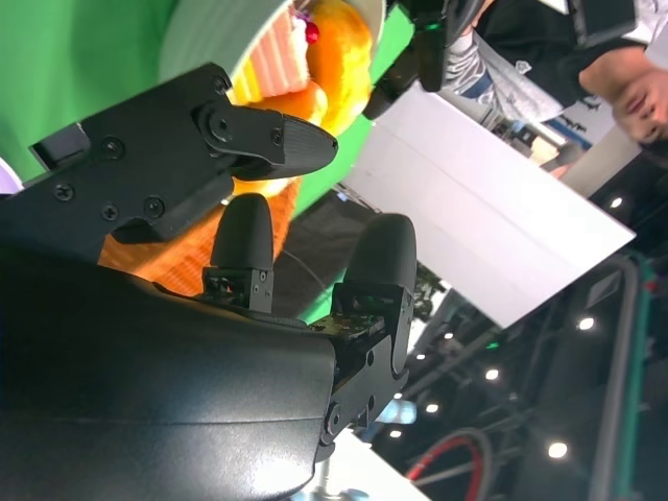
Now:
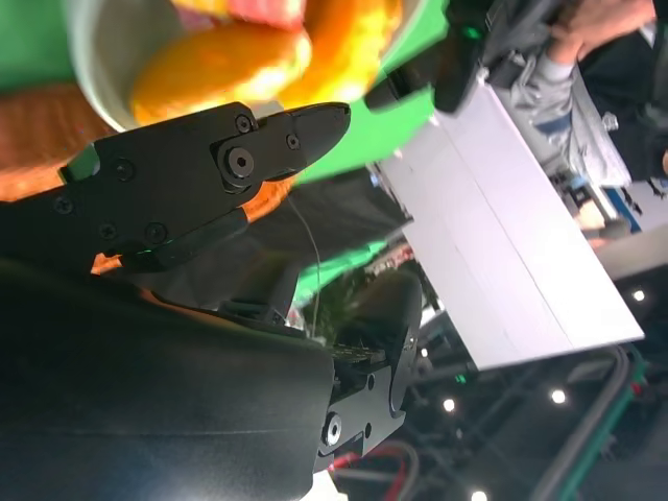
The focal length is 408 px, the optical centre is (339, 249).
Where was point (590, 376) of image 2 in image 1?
[606, 293]
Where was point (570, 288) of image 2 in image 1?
[553, 221]
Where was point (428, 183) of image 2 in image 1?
[388, 179]
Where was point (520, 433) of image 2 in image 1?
[567, 372]
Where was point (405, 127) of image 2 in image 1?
[355, 141]
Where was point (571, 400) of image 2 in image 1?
[598, 321]
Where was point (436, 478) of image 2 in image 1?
[510, 448]
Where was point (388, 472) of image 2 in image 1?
[464, 463]
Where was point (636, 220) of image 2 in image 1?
[584, 138]
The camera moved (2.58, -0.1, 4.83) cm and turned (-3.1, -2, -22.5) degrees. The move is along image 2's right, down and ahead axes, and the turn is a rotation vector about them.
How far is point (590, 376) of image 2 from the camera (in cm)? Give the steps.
Match in image 1: (606, 293)
Lens distortion: small
Corrected for the turn = (606, 293) rotated by (3.1, 2, 22.5) degrees = (590, 375)
Parallax in y = 375 - 376 = -1 px, too small to triangulate
Depth ≈ 392.5 cm
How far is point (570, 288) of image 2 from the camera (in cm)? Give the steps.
Match in image 1: (553, 221)
Lens distortion: small
Corrected for the turn = (553, 221) rotated by (3.1, 2, 22.5) degrees = (570, 287)
Parallax in y = 287 - 288 = -1 px, too small to triangulate
Depth ≈ 217.9 cm
